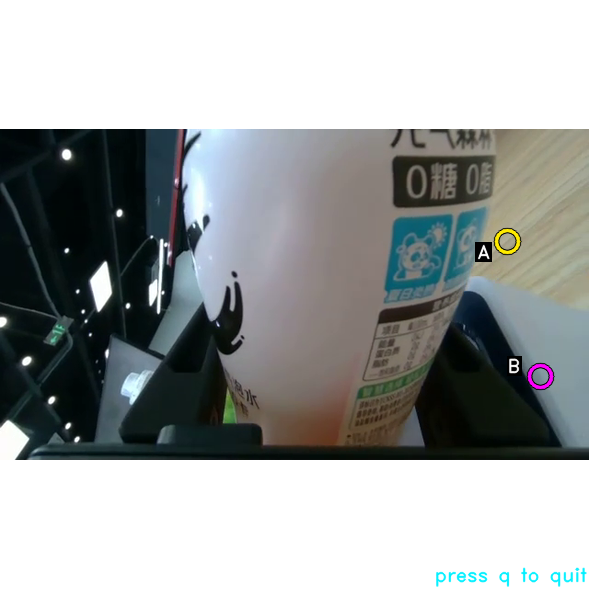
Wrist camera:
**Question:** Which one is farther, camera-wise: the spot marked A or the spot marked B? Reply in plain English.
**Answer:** The spot marked A is farther.

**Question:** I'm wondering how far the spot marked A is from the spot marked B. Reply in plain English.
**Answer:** The distance is about 139 millimetres.

